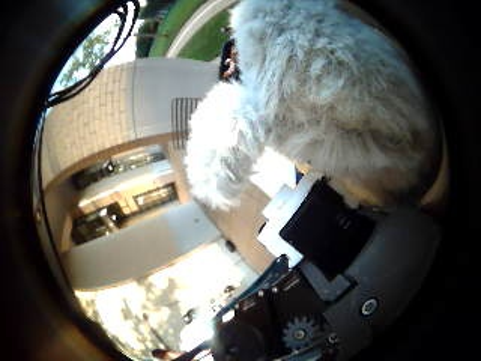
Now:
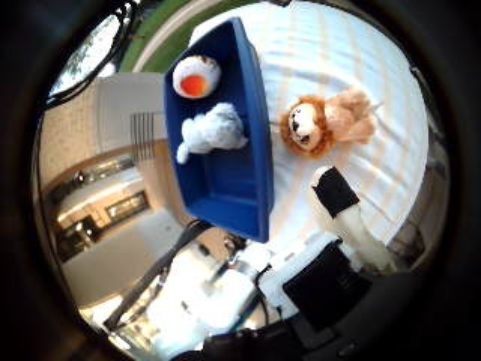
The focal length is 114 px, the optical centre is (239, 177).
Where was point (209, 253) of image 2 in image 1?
[235, 249]
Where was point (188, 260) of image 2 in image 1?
[213, 254]
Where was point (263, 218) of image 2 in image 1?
out of view
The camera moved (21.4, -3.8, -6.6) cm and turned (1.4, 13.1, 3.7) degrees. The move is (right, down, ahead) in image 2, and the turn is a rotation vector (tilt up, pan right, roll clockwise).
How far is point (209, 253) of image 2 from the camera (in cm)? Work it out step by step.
Match in image 1: (235, 249)
Lens distortion: too large to triangulate
Estimated depth ≈ 271.1 cm
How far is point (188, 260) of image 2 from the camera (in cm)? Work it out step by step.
Match in image 1: (213, 254)
Lens distortion: too large to triangulate
Estimated depth ≈ 246.7 cm
